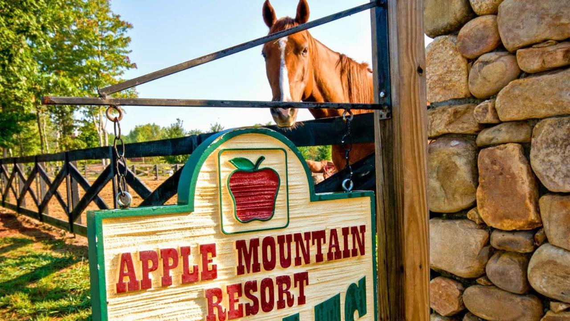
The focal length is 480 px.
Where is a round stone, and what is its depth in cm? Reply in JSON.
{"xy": [452, 174], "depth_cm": 208.5}
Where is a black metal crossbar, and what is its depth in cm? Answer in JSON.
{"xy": [209, 104], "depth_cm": 162.2}
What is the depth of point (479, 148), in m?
2.050
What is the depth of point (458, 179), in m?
2.070
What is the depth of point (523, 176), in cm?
186.6
